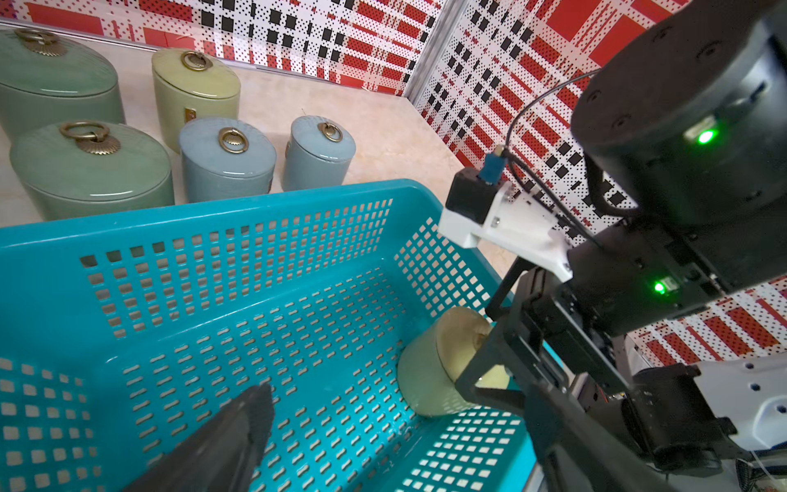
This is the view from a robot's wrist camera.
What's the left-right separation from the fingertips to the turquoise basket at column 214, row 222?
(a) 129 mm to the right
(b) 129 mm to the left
b

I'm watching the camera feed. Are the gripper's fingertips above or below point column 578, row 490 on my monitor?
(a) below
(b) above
b

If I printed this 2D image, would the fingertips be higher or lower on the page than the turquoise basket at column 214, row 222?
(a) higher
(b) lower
b

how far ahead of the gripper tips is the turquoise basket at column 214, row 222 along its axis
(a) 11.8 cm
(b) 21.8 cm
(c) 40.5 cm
a

